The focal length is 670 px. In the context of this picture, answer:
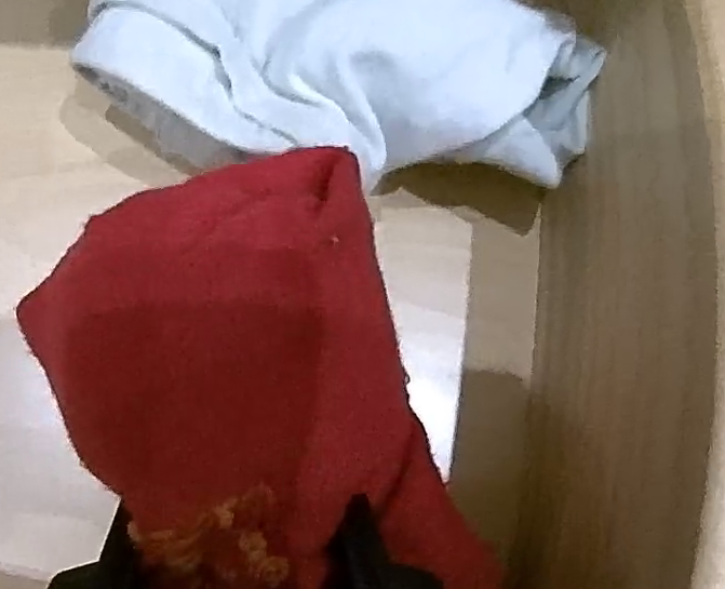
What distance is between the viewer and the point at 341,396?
0.09m

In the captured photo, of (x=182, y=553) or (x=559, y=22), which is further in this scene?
(x=559, y=22)

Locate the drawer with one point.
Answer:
(636, 282)

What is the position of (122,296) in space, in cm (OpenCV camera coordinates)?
(-2.9, 0.0, 7.8)

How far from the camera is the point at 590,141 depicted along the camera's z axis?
0.15 m

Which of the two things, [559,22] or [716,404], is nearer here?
[716,404]

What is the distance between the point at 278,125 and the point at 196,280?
0.06 m

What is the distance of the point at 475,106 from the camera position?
139 millimetres

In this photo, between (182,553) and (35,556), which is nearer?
(182,553)

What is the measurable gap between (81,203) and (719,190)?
138 mm

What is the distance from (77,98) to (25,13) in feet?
0.11

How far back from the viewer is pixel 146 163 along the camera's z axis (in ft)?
0.51

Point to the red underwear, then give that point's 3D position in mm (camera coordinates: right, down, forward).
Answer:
(227,367), at (-17, 9, 82)

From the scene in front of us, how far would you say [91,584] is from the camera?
0.08 meters

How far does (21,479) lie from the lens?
135 mm

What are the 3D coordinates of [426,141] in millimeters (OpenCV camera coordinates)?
(14, -33, 141)

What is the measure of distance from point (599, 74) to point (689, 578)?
0.11 m

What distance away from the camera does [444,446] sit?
0.16 m

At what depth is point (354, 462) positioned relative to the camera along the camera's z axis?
9.4 cm
